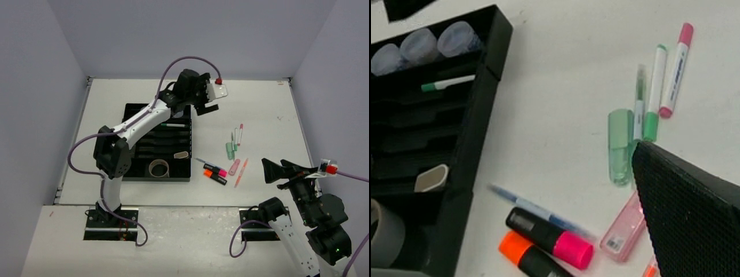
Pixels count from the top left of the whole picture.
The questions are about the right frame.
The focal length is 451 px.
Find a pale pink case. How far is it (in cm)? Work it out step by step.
Position in the image: (625, 227)
Opposite edges: (616, 219), (641, 235)
Size in the image = √((641 − 616)² + (235 − 219)²) = 30 px
Physical size ≈ 2.6 cm
Depth = focal length × physical size ÷ size in the image = 451 × 2.6 ÷ 30 = 39.1 cm
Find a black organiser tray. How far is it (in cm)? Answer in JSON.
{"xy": [480, 105], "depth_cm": 58.3}
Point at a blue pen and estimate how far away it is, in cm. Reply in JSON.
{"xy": [525, 206], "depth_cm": 48.9}
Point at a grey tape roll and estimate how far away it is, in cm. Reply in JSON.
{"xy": [377, 231], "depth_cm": 52.7}
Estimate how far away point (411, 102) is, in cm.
69.3
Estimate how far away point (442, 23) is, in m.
0.72
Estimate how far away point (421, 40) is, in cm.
71.5
